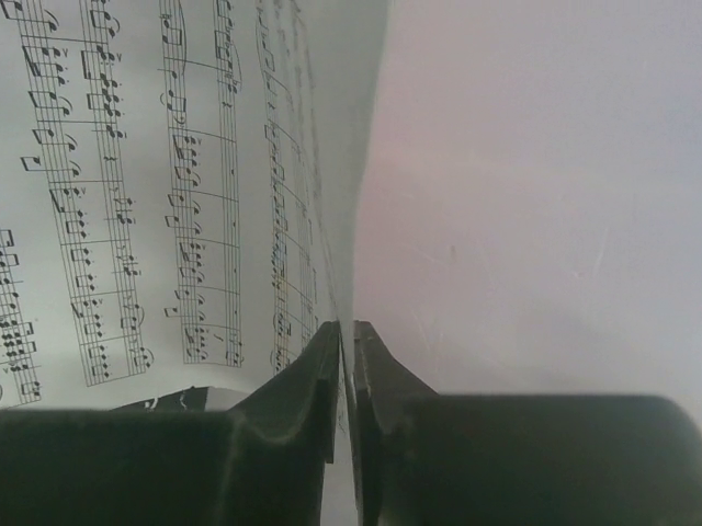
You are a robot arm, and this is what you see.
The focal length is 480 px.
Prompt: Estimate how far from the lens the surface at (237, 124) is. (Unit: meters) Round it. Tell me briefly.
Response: That's 0.20 m.

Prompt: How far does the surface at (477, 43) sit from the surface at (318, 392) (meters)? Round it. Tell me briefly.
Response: Around 0.29 m, point to point.

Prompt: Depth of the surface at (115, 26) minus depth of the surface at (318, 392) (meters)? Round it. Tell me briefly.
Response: The surface at (115, 26) sits 0.08 m further back.

